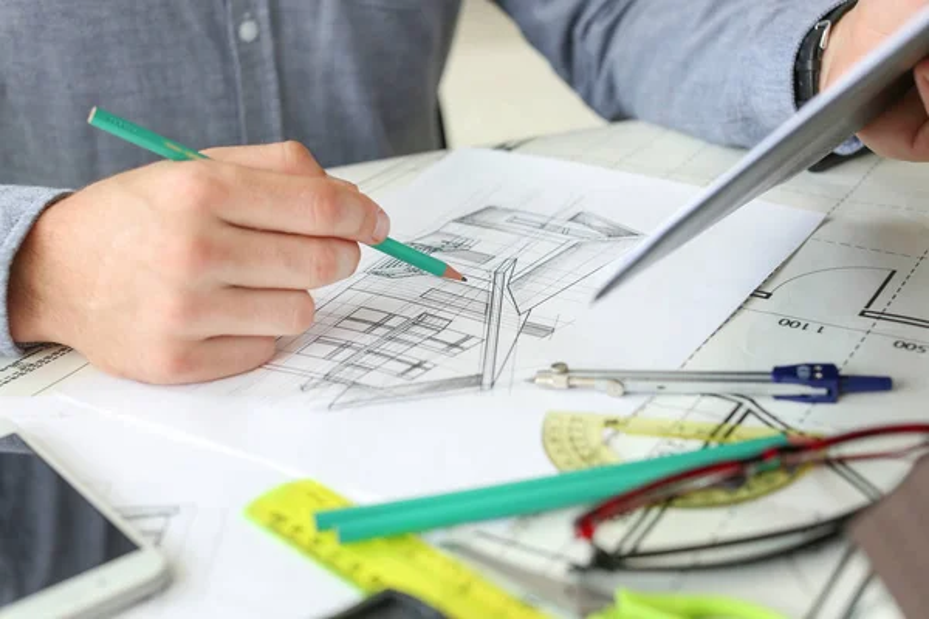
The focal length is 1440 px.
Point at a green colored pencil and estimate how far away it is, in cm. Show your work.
Position in the image: (524, 495)
Endpoints: (319, 528), (788, 440)
Size in the image = sqrt((788 - 319)^2 + (528 - 440)^2) = 477 px
Actual size ≈ 16.1 cm
Distance from the camera = focal length * actual size / size in the image = 1440 * 16.1 / 477 = 48.6 cm
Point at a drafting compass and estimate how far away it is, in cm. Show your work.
Position in the image: (716, 381)
Endpoints: (530, 381), (889, 384)
Size in the image = sqrt((889 - 530)^2 + (384 - 381)^2) = 359 px
Actual size ≈ 13.6 cm
Distance from the camera = focal length * actual size / size in the image = 1440 * 13.6 / 359 = 54.6 cm
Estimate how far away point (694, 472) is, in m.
0.485
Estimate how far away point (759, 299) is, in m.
0.611
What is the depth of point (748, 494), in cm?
49.2
